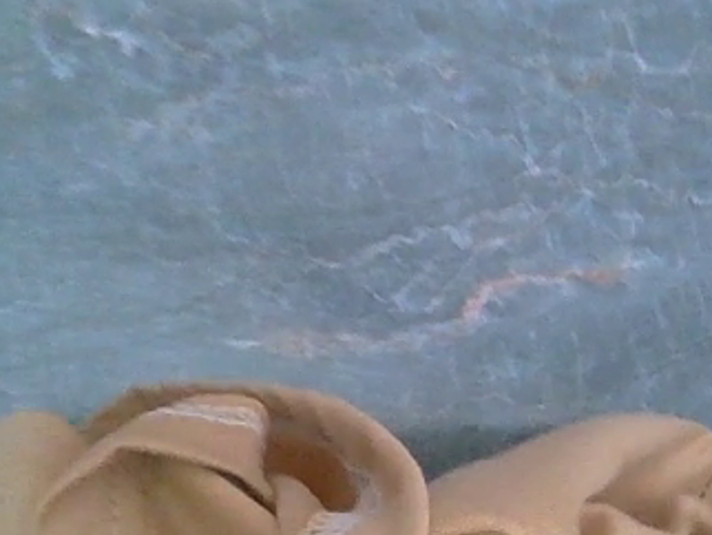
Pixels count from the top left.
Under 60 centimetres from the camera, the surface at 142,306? yes
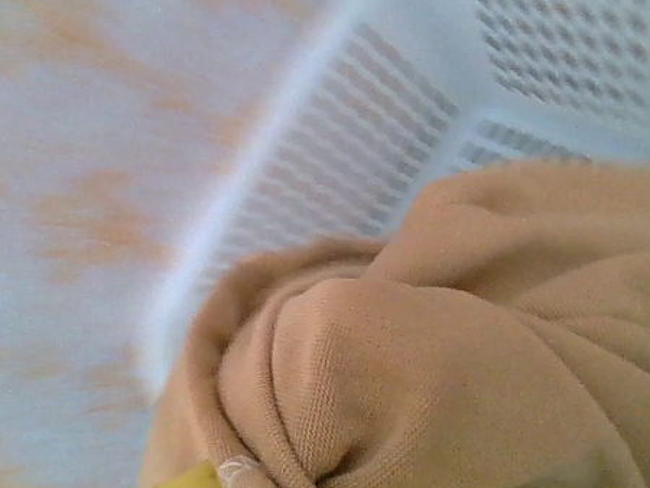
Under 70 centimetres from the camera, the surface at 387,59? yes
